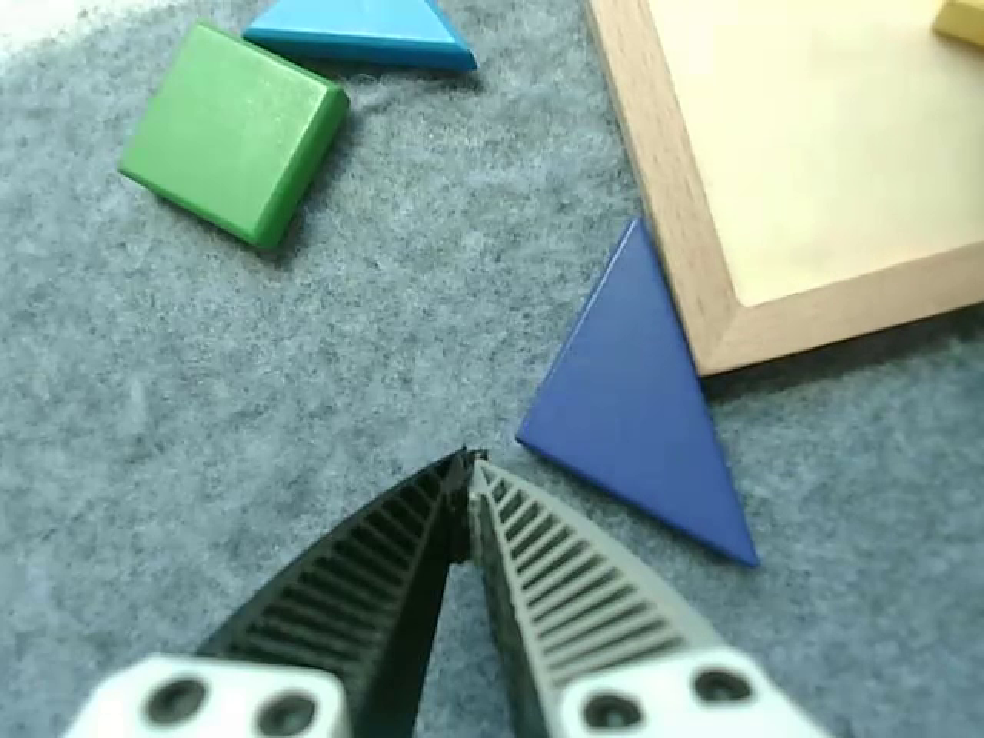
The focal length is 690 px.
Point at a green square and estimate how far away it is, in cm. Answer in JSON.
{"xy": [232, 129], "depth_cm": 13.6}
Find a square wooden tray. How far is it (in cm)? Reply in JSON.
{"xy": [672, 171], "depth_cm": 13.1}
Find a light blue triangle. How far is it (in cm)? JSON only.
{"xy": [362, 31], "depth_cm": 13.5}
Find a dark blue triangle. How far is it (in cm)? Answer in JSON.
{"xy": [638, 406], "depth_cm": 12.3}
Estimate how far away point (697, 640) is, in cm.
8.1
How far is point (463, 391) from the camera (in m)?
0.137
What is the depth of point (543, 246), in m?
0.136
